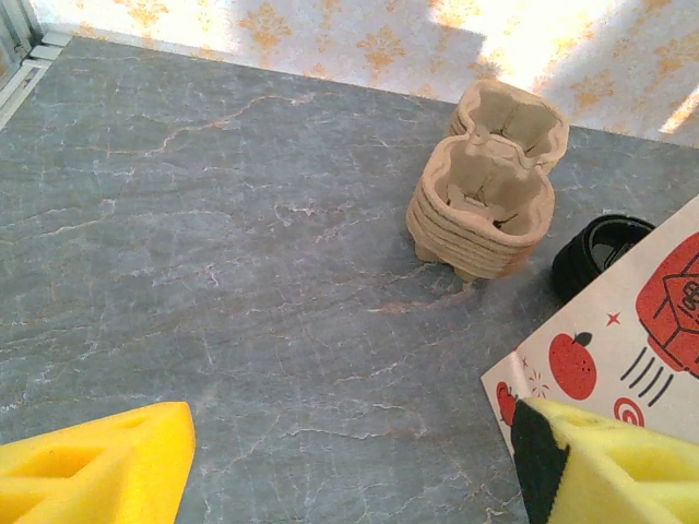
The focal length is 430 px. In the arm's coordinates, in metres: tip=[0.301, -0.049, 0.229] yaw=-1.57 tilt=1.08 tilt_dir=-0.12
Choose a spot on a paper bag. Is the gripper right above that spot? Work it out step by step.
Paper bag: pixel (615, 355)
Spot straight below the gripper: (281, 514)
Error right in the picture ≈ 0.149 m
Error up in the picture ≈ 0.058 m
Picture right, in the arm's axes = (cos(yaw), sin(yaw)) = (cos(-1.57), sin(-1.57)) = (0.001, -1.000)
Picture up, in the arm's axes = (-sin(yaw), cos(yaw)) = (1.000, 0.001)
Move = error right · picture right + error up · picture up = 0.149 · (0.001, -1.000) + 0.058 · (1.000, 0.001) = (0.058, -0.149) m
Goal = tip + move = (0.301, -0.049) + (0.058, -0.149) = (0.359, -0.198) m
Distance to move = √(0.058² + (-0.149)²) = 0.160 m
Lined up (within 0.02 m)? 0.160 ≥ 0.02, so no
